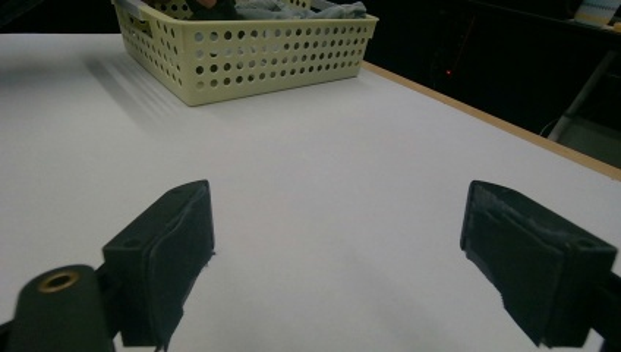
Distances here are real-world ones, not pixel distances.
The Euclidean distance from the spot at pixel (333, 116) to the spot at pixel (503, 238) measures 298 mm.
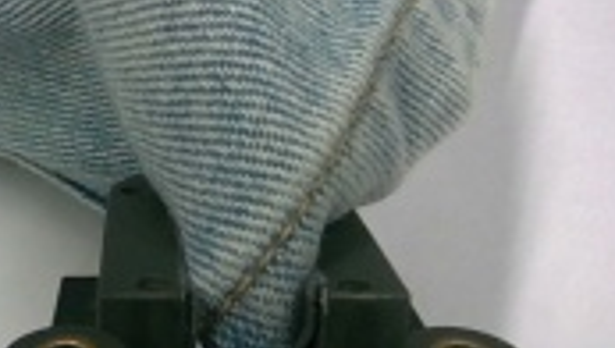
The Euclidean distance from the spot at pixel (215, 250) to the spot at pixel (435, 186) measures 73 mm.
